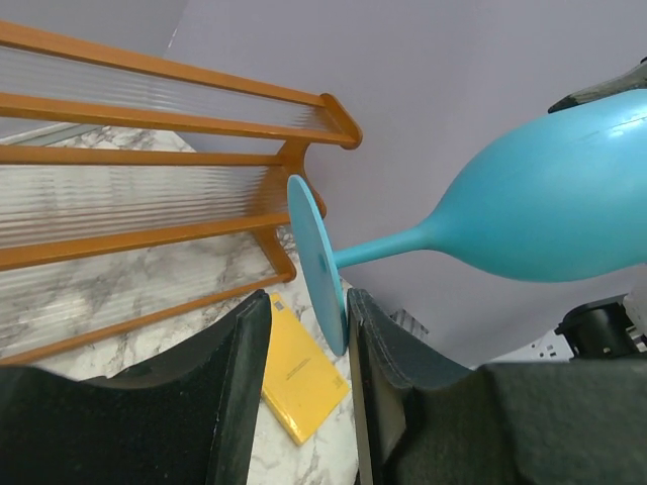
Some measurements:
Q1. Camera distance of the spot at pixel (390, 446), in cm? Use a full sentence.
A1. The spot at pixel (390, 446) is at a depth of 6.3 cm.

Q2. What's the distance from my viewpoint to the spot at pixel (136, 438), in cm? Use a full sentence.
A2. The spot at pixel (136, 438) lies at roughly 5.2 cm from the camera.

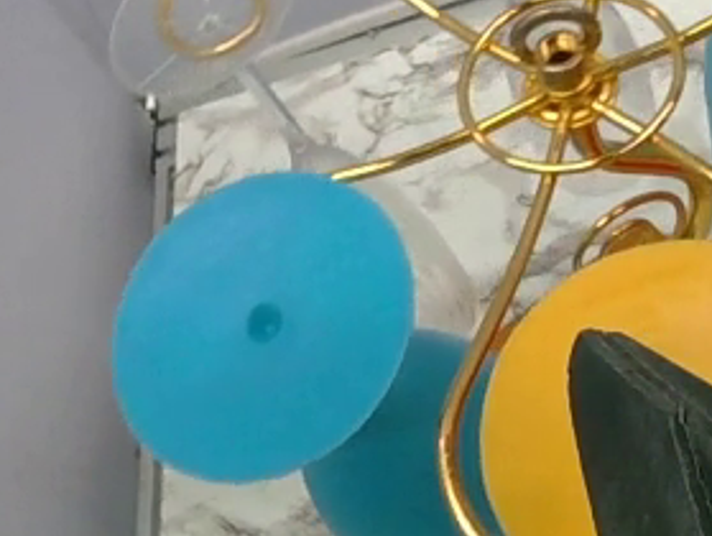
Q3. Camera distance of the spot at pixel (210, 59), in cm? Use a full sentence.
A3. The spot at pixel (210, 59) is at a depth of 28.2 cm.

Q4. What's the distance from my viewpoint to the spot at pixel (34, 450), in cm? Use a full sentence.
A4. The spot at pixel (34, 450) lies at roughly 58.1 cm from the camera.

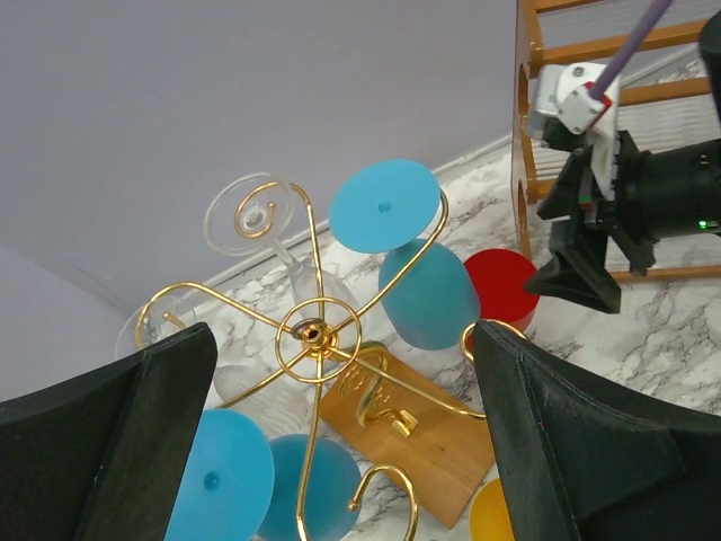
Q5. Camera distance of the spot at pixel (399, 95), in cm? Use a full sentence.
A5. The spot at pixel (399, 95) is at a depth of 61.4 cm.

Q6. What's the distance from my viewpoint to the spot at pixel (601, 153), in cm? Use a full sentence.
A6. The spot at pixel (601, 153) lies at roughly 27.2 cm from the camera.

